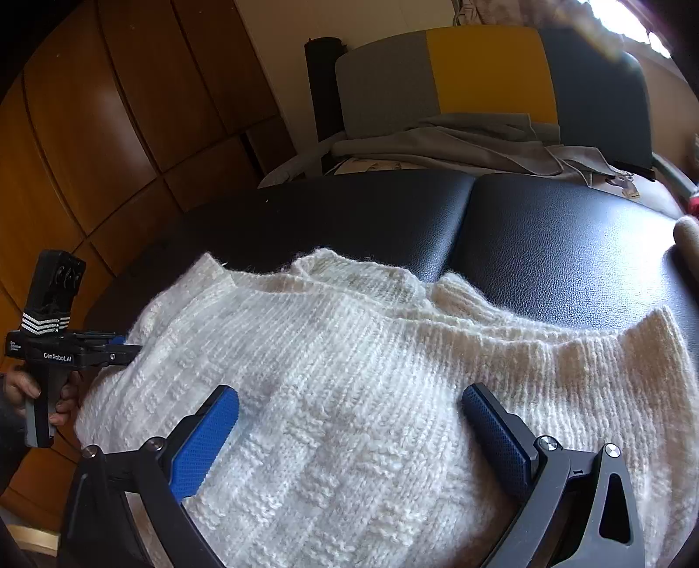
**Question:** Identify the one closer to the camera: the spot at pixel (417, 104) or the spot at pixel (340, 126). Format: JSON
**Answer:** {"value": "spot at pixel (417, 104)"}

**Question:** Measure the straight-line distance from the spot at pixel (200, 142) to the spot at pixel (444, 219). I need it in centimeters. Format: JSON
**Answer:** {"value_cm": 114.3}

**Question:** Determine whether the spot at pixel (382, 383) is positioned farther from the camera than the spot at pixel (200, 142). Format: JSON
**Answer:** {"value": false}

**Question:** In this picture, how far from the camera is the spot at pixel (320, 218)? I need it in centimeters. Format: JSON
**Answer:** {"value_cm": 35.0}

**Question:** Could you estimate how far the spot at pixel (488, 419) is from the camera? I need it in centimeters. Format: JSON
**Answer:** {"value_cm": 8.2}

